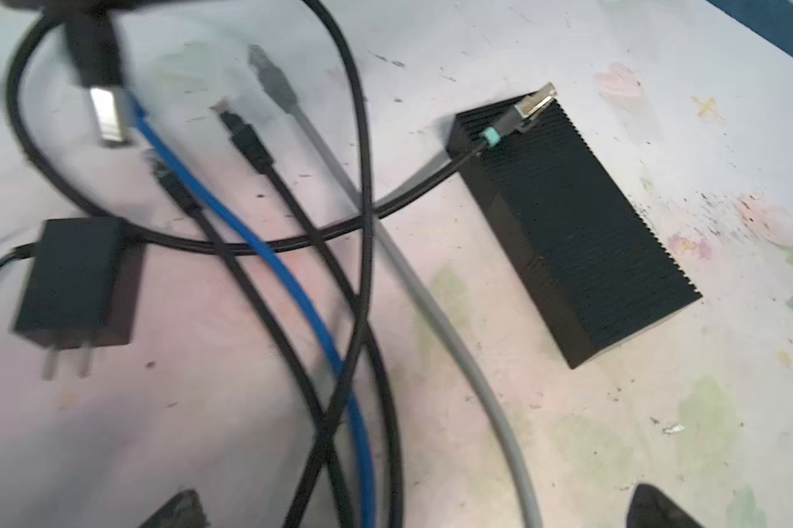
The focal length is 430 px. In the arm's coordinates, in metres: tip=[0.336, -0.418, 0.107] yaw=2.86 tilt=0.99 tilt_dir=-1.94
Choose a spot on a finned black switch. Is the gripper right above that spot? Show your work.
Finned black switch: at (580, 236)
Where the gripper would land: (378, 514)
Offset right in the picture: about 0.098 m
Offset up in the picture: about 0.113 m
Picture right, in the arm's axes = (cos(yaw), sin(yaw)) = (cos(2.86), sin(2.86)) = (-0.961, 0.278)
Picture up, in the arm's axes = (-sin(yaw), cos(yaw)) = (-0.278, -0.961)
Move = offset right * picture right + offset up * picture up = 0.098 * (-0.961, 0.278) + 0.113 * (-0.278, -0.961) = (-0.126, -0.081) m
Goal = tip + move = (0.336, -0.418) + (-0.126, -0.081) = (0.210, -0.499) m
Distance to move = sqrt((-0.126)^2 + (-0.081)^2) = 0.150 m
Lined up (within 0.02 m)? 0.150 >= 0.02, so no
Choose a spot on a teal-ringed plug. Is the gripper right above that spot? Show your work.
Teal-ringed plug: at (522, 110)
Where the gripper would land: (378, 514)
Offset right in the picture: about 0.068 m
Offset up in the picture: about 0.171 m
Picture right, in the arm's axes = (cos(yaw), sin(yaw)) = (cos(2.86), sin(2.86)) = (-0.961, 0.278)
Picture up, in the arm's axes = (-sin(yaw), cos(yaw)) = (-0.278, -0.961)
Move = offset right * picture right + offset up * picture up = 0.068 * (-0.961, 0.278) + 0.171 * (-0.278, -0.961) = (-0.113, -0.145) m
Goal = tip + move = (0.336, -0.418) + (-0.113, -0.145) = (0.223, -0.563) m
Distance to move = sqrt((-0.113)^2 + (-0.145)^2) = 0.184 m
Lined up (within 0.02 m)? 0.184 >= 0.02, so no
